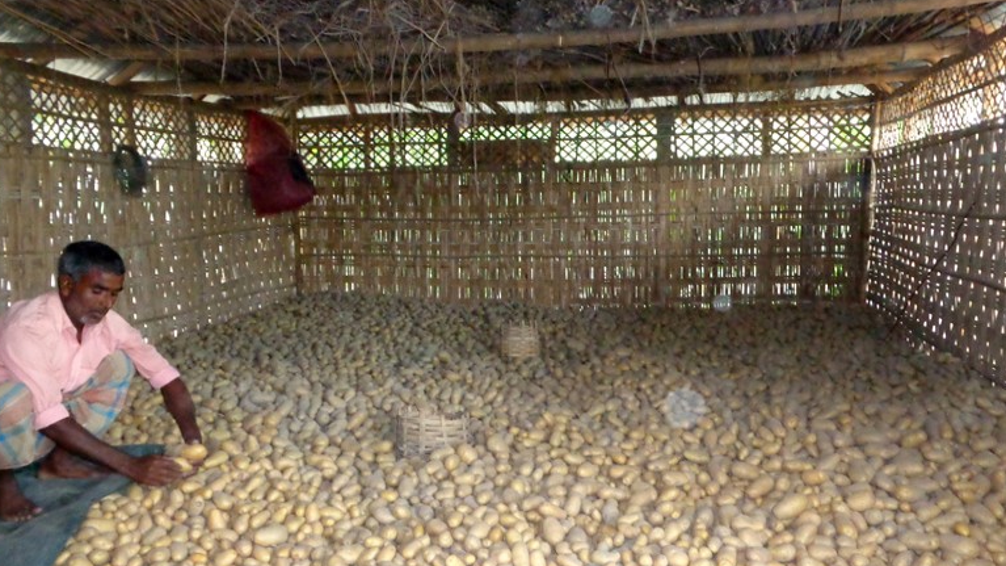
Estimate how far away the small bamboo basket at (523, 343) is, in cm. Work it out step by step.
Edges: (500, 341), (540, 341)
Physical size: about 19.7 cm
Apparent size = 540 - 500 = 40 px
Focal length: about 890 px
Distance = focal length * physical size / apparent size = 890 * 19.7 / 40 = 438.3 cm
